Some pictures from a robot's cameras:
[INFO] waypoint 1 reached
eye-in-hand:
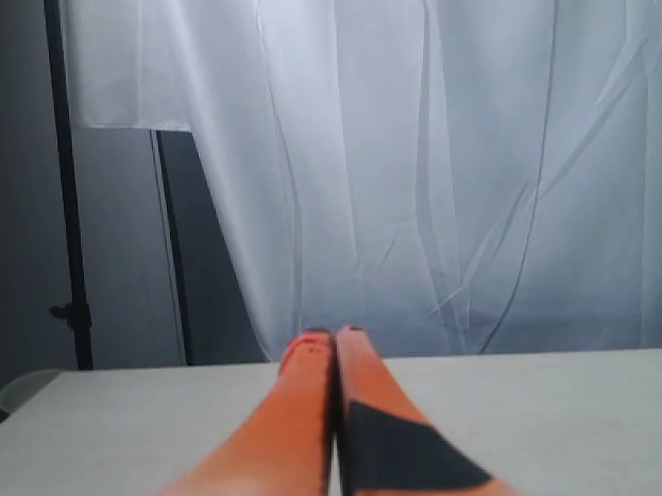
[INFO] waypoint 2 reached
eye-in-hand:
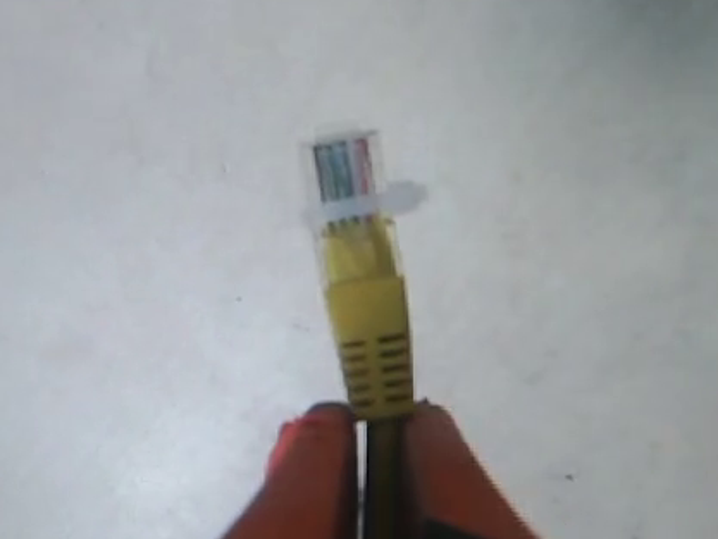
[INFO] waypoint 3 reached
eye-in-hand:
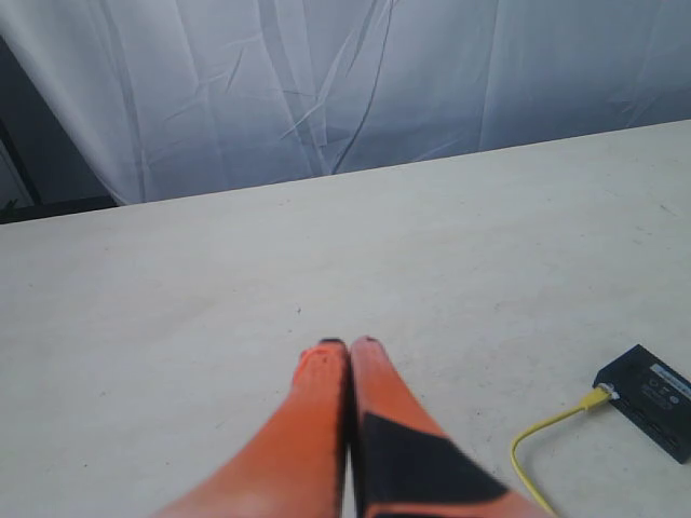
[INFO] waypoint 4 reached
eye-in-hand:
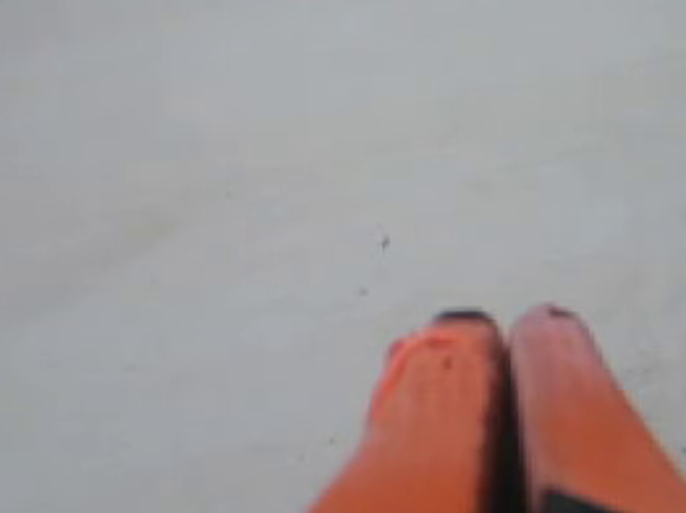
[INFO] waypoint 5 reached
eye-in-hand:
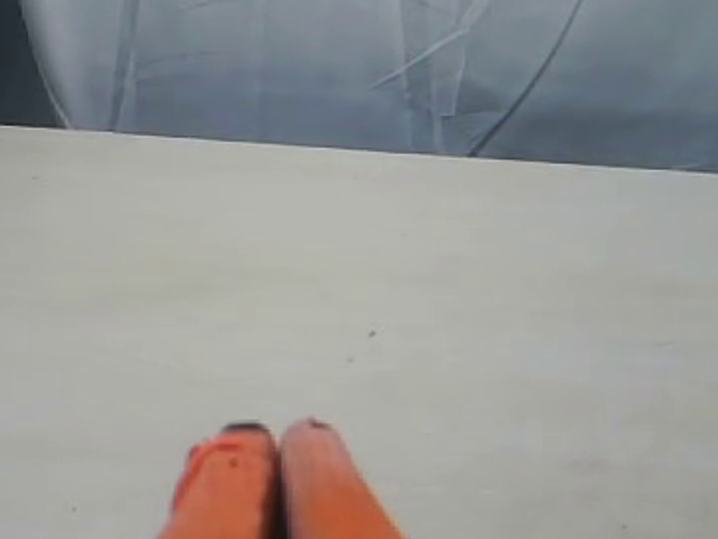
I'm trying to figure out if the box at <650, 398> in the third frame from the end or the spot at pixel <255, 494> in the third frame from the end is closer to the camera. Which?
the spot at pixel <255, 494> in the third frame from the end
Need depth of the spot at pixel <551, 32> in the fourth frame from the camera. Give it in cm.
approximately 62.0cm
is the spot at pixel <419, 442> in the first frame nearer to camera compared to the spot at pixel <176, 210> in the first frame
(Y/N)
Y
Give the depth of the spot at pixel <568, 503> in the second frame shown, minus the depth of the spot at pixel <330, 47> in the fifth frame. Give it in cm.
-53.4cm
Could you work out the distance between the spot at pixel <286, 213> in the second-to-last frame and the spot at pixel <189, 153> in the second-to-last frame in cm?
approximately 6.1cm
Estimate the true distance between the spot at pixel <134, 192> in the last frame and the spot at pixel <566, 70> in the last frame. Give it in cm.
approximately 35.2cm
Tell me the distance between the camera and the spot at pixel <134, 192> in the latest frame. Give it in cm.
approximately 59.7cm
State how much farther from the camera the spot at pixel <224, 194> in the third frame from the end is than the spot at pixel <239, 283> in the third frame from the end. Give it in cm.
approximately 12.4cm
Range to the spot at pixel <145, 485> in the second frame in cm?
approximately 22.3cm
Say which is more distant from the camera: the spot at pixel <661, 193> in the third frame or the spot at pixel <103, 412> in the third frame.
the spot at pixel <661, 193> in the third frame
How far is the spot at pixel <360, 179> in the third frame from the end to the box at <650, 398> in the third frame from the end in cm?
approximately 41.3cm
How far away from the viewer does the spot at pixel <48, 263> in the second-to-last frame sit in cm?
approximately 55.6cm
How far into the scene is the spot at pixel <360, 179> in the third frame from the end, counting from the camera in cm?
approximately 70.9cm
